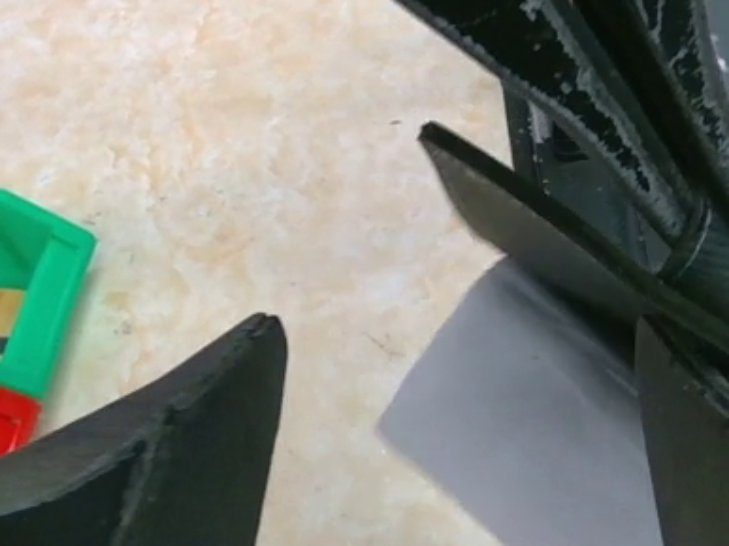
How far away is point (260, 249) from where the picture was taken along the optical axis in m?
0.58

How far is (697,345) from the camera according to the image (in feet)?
0.38

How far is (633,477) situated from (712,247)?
0.06 m

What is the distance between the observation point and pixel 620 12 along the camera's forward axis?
0.09 m

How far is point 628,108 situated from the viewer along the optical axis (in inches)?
3.80

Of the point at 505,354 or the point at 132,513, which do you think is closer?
the point at 132,513

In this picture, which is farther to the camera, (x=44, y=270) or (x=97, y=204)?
(x=97, y=204)

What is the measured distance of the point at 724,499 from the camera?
100mm

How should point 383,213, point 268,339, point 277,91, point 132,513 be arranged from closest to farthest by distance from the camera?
point 132,513 < point 268,339 < point 383,213 < point 277,91

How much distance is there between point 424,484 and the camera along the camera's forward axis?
0.47 m

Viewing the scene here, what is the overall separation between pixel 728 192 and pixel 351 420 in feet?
1.33

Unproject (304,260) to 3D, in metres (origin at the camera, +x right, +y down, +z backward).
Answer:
(-0.040, -0.009, -0.566)

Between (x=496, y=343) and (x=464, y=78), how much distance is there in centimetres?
51.1

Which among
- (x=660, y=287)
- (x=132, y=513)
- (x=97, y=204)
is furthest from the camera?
(x=97, y=204)

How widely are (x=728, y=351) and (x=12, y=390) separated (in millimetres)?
460

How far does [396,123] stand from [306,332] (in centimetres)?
18.9

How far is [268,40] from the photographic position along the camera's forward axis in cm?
70.4

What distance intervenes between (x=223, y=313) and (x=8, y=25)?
0.41 m

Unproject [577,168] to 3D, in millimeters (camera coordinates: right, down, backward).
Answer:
(154, -76, -573)

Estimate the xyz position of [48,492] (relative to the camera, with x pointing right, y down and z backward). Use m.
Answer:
(-0.028, 0.020, -0.077)

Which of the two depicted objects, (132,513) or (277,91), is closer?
(132,513)

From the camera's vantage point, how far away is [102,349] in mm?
550

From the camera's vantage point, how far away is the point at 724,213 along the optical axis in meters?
0.11
